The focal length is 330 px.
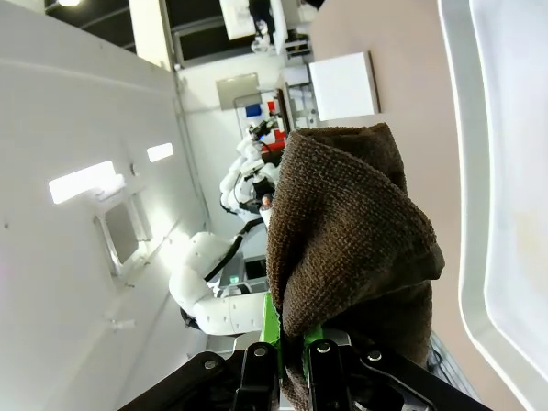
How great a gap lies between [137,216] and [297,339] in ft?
11.354

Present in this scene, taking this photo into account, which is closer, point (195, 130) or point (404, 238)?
point (404, 238)

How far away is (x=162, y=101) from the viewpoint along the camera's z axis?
4590mm

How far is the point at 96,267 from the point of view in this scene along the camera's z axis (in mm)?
2368

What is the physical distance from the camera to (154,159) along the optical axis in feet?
13.205

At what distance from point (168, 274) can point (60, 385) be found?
2.193m

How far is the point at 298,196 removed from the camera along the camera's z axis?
0.380 ft

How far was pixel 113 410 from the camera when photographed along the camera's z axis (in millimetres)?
1964

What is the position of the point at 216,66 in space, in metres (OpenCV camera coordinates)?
(-0.930, -2.230, 5.019)

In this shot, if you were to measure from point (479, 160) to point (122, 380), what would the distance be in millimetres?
2811

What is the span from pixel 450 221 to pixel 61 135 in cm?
264.9

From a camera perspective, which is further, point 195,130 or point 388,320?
point 195,130

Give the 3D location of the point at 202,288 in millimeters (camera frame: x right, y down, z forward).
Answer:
(-215, 248, 969)

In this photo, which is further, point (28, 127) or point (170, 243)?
point (170, 243)

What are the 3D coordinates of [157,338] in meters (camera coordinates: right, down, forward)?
(-1.171, 1.318, 3.038)

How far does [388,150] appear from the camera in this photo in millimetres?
124

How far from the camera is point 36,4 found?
300.8cm

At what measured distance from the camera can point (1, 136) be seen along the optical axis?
1526 millimetres

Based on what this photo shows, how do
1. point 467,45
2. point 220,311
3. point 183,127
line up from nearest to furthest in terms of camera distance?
point 467,45
point 220,311
point 183,127

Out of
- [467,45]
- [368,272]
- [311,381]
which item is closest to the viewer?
[311,381]

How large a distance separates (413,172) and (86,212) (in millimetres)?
2586

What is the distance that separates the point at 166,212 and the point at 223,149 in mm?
1739

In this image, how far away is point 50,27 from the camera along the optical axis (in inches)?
79.26
